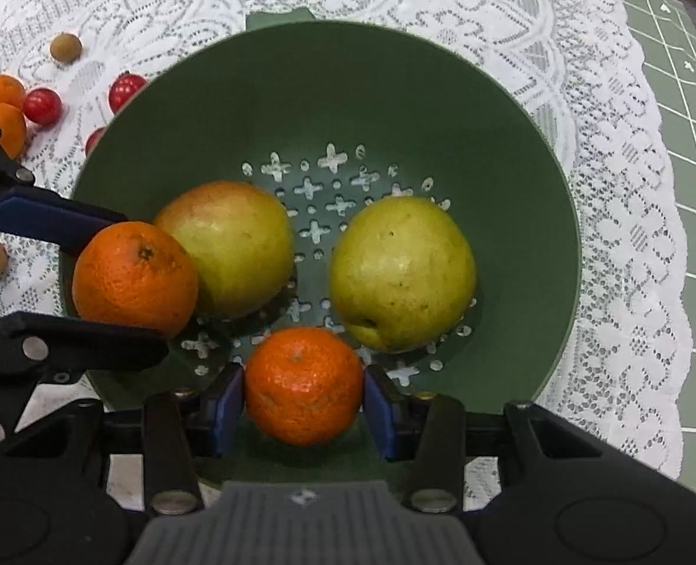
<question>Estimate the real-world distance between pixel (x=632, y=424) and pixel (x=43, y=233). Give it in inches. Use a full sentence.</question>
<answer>Measured point to point, pixel (x=632, y=424) and pixel (x=43, y=233) are 11.5 in apart.</answer>
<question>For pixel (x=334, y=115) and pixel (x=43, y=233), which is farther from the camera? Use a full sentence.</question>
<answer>As for pixel (x=334, y=115) and pixel (x=43, y=233), the farther away is pixel (x=334, y=115).</answer>
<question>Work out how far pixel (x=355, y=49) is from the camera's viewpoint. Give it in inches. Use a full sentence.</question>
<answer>From the lens, pixel (x=355, y=49) is about 7.3 in away.</answer>
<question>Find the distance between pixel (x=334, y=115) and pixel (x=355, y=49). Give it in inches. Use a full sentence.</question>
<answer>The segment joining pixel (x=334, y=115) and pixel (x=355, y=49) has a length of 1.7 in.</answer>
